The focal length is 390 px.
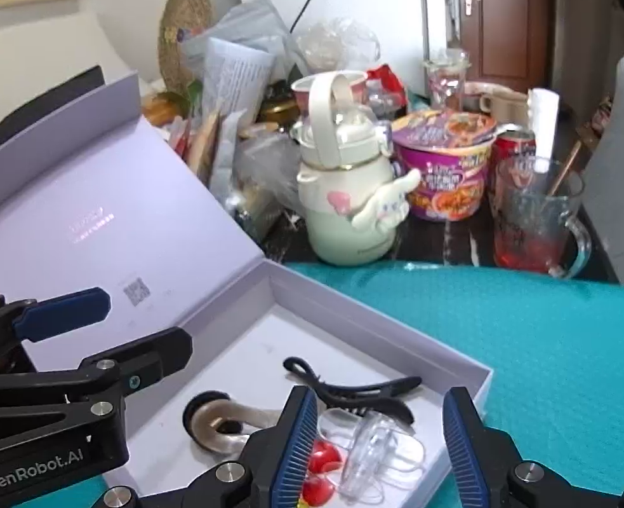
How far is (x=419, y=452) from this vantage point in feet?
0.765

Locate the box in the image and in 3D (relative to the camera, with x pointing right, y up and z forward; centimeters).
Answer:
(438, 369), at (8.7, -7.9, 25.1)

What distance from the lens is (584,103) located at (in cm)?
241.3

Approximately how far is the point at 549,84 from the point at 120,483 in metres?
4.090

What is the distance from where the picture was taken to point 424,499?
19.5 cm

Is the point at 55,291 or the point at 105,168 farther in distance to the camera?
the point at 105,168

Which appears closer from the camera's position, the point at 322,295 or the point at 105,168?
the point at 322,295

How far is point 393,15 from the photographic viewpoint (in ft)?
2.617

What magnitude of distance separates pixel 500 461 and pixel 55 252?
0.356m

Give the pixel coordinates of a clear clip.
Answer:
(378,448)

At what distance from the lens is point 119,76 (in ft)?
1.831

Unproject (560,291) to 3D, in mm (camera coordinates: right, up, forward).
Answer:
(225, -31, 302)

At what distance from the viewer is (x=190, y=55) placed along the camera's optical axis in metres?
0.574

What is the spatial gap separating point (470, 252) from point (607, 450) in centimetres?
26.2

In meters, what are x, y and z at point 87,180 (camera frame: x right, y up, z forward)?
(-0.221, 0.075, 0.334)

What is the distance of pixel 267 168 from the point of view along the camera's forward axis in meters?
0.410

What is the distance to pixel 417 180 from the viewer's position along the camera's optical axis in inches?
14.90

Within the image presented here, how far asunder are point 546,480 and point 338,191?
0.314 meters

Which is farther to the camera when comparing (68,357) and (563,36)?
(563,36)
